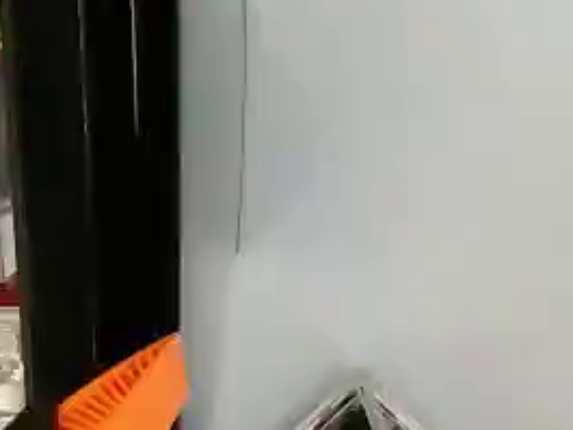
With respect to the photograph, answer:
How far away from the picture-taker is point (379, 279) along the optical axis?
1.013 m

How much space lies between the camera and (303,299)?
1.010 m

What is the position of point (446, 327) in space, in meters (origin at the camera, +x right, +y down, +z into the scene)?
(0.334, 0.239, 1.036)

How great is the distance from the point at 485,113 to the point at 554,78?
6.37 inches

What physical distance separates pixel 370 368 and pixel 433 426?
0.682 ft

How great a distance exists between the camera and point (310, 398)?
1.041 metres

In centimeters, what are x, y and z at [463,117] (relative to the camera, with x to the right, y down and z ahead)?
(34.2, -18.8, 96.8)

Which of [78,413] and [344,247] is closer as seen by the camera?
[78,413]

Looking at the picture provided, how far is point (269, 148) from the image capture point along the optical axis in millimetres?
958

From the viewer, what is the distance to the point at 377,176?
97.8 centimetres

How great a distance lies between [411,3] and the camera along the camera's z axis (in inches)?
36.63

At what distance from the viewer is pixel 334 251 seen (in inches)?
39.23

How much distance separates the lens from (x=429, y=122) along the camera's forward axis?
967 mm

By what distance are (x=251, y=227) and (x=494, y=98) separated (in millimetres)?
527

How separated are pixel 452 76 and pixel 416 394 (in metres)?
0.656

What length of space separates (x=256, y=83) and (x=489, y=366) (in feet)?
2.471

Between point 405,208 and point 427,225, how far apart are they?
5.8 cm

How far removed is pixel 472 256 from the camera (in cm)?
101.5

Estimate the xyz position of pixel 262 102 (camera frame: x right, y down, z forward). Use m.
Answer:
(-0.036, -0.193, 0.944)
